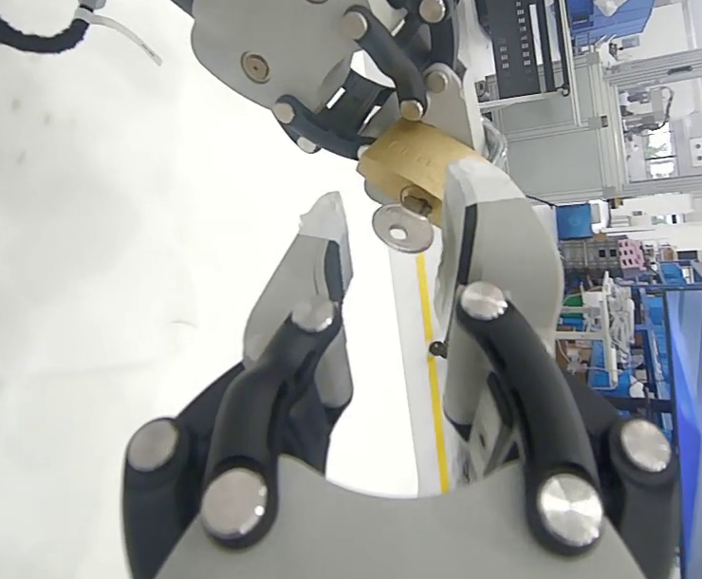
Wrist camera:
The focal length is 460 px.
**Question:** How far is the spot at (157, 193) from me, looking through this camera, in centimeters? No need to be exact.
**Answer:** 33 cm

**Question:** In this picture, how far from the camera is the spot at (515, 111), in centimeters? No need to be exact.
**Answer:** 288 cm

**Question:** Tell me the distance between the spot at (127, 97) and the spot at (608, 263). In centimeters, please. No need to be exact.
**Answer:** 465 cm

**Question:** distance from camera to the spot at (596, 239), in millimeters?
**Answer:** 4338 mm

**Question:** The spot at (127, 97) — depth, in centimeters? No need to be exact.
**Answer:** 30 cm

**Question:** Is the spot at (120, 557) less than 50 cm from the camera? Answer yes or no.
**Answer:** yes

